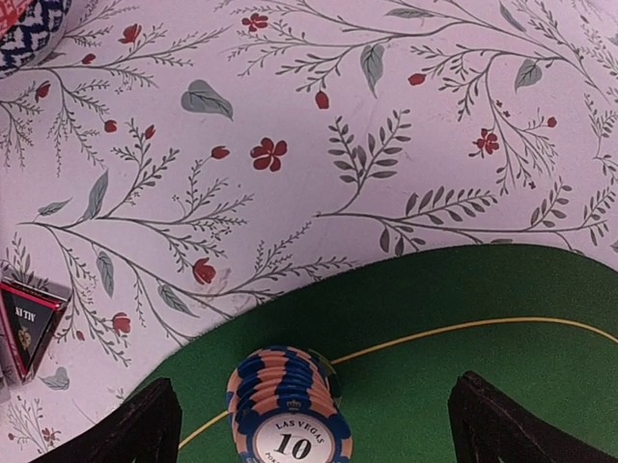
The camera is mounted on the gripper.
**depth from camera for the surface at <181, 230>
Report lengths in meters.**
I'd estimate 0.143 metres.

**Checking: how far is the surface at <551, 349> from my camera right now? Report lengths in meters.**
It's about 0.130 metres away.

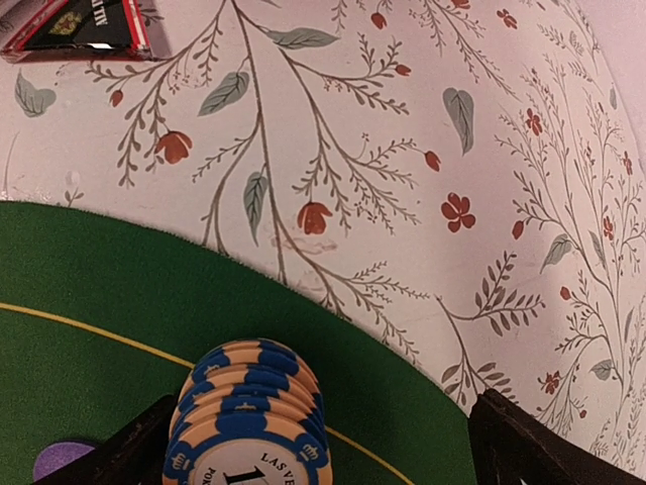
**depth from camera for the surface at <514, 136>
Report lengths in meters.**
I'd estimate 0.148 metres.

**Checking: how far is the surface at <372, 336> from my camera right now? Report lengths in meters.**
It's about 0.117 metres away.

